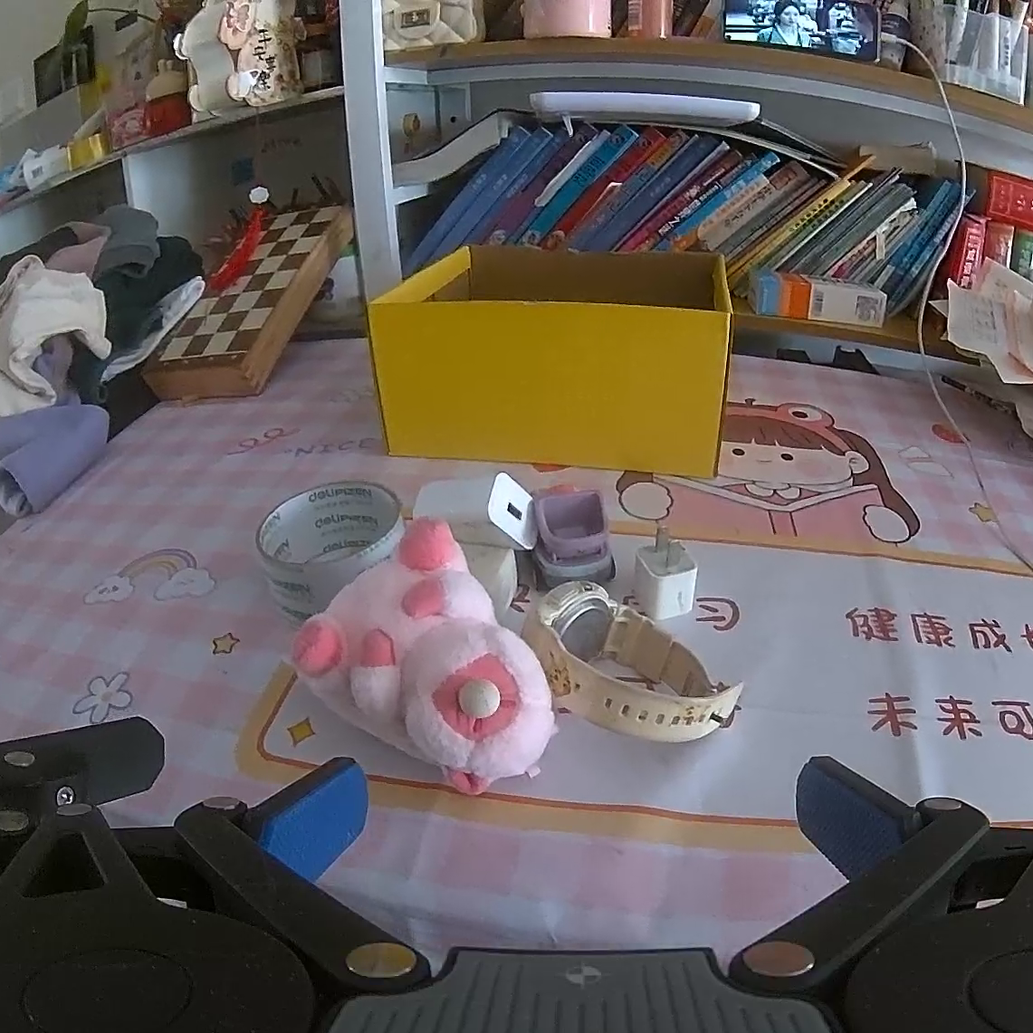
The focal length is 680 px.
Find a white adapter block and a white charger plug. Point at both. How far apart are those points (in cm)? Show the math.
White adapter block: at (480, 512), depth ≈ 31.6 cm
White charger plug: at (665, 580), depth ≈ 32.8 cm
Offset in the image plane ≈ 9.4 cm
Depth offset = 32.8 - 31.6 = 1.2 cm
Distance = sqrt(offset in the image plane^2 + depth offset^2) = sqrt(9.4^2 + 1.2^2) = 9.5 cm
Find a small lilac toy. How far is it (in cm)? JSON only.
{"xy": [570, 535], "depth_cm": 35.3}
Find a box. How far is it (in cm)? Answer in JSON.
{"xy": [552, 363], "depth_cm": 41.2}
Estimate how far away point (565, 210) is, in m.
0.66
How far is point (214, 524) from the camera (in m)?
0.42
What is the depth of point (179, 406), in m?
0.59
